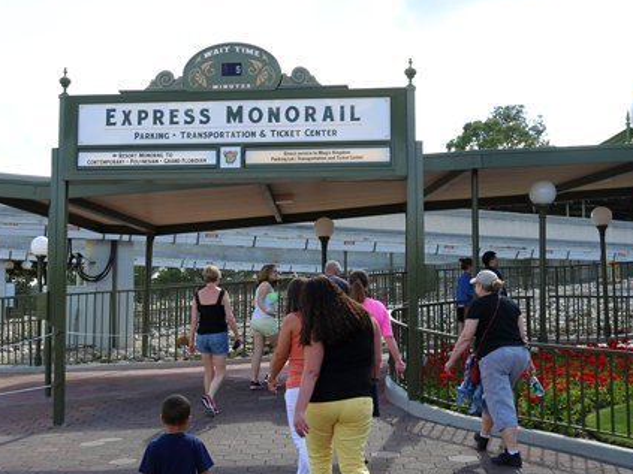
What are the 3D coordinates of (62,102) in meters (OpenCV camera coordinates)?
(-2.93, -1.55, 9.34)

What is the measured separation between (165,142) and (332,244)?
20296 millimetres

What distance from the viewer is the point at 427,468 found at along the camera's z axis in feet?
20.8

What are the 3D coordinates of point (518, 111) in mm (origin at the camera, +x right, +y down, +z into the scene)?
(12383, -7708, 47131)

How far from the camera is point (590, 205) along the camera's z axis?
39923 millimetres

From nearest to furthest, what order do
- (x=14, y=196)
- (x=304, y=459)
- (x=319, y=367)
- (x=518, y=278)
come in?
(x=319, y=367) → (x=304, y=459) → (x=14, y=196) → (x=518, y=278)

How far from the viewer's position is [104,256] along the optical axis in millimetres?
20532

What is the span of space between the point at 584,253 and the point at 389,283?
1651 cm

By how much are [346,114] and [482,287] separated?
10.7ft

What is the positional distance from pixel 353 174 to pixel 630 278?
40.7ft

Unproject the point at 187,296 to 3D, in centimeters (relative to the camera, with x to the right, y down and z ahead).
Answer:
(-283, 133, 1745)

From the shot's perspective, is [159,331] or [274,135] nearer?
[274,135]

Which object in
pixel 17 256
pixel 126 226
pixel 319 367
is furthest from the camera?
pixel 17 256

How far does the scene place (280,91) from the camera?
9029 millimetres

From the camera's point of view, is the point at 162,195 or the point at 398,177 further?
the point at 162,195

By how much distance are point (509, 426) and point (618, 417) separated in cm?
199

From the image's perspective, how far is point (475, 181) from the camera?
1232cm

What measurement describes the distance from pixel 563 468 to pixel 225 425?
379 centimetres

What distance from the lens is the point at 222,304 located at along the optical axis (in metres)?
8.97

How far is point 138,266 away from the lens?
34.5m

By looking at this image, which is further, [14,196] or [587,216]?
[587,216]

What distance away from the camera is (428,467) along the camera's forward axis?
20.9ft

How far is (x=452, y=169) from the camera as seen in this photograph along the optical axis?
1222 centimetres
